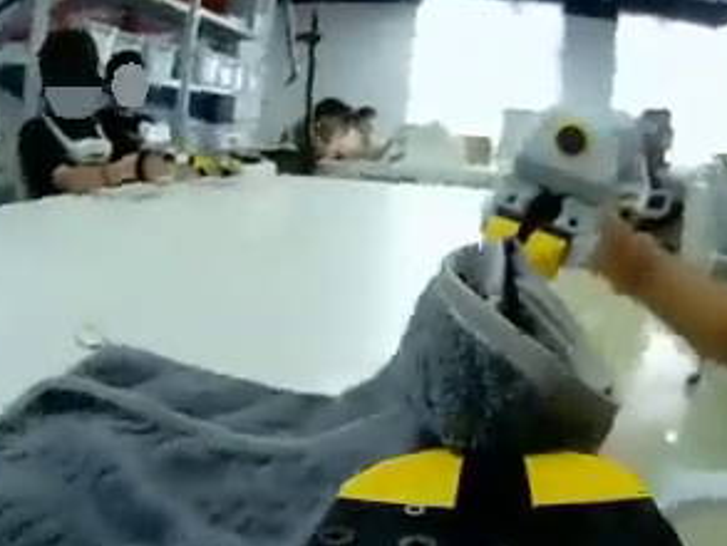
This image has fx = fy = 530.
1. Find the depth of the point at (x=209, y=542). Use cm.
Estimated at 20.1 cm.
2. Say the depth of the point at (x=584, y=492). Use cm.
8.6 cm.
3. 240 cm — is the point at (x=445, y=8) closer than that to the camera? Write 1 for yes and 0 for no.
0
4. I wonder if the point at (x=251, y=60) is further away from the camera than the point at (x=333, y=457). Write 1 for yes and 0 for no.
1
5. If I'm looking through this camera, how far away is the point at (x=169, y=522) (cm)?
It's about 20.9 cm away.
